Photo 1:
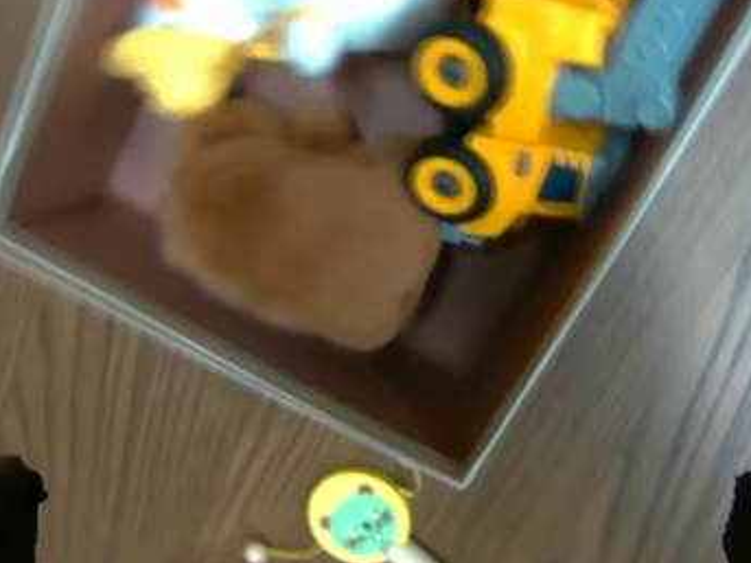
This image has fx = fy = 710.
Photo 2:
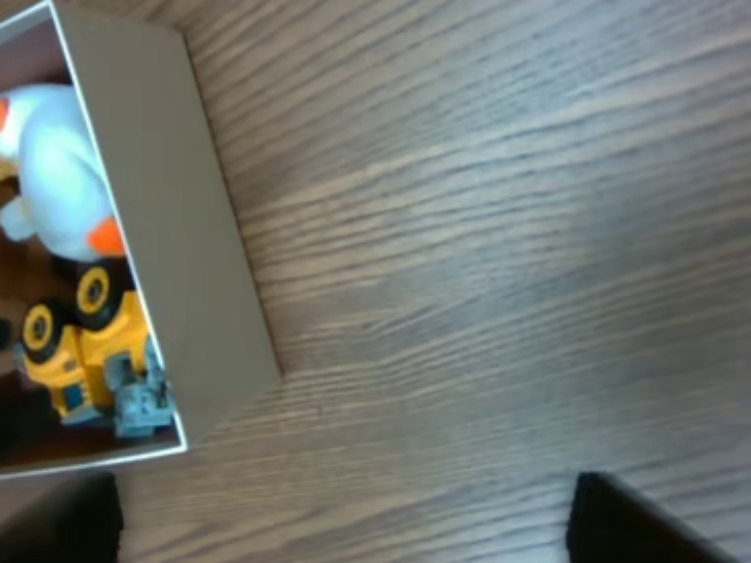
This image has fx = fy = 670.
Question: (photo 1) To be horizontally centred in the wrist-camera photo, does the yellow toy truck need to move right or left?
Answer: left

